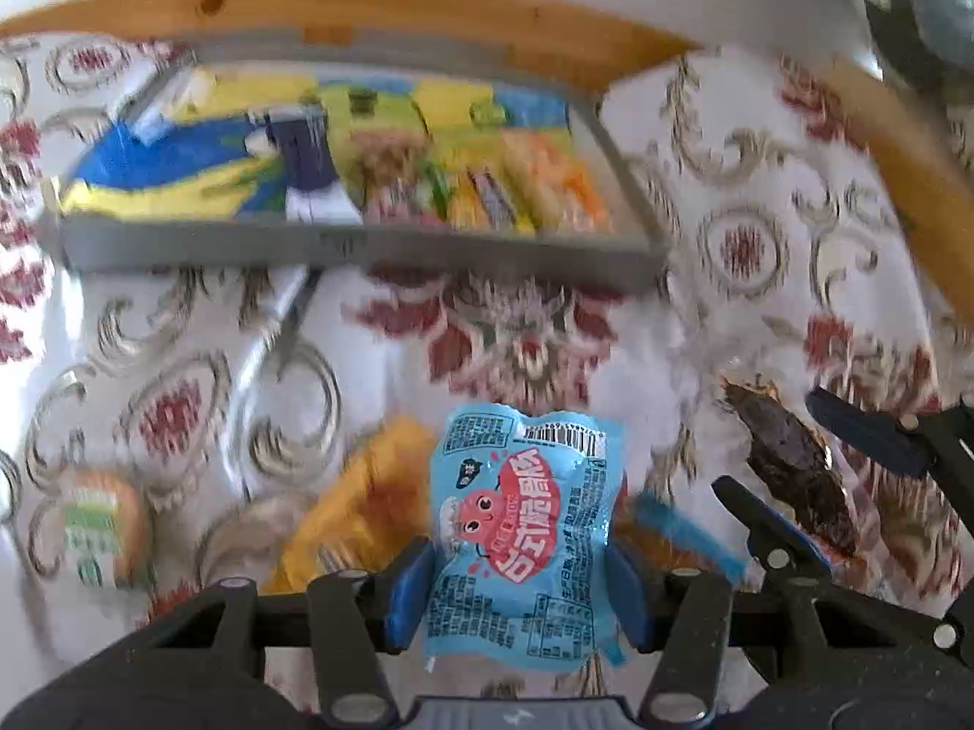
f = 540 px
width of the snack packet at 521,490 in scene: 4.7 centimeters
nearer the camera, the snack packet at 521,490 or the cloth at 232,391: the snack packet
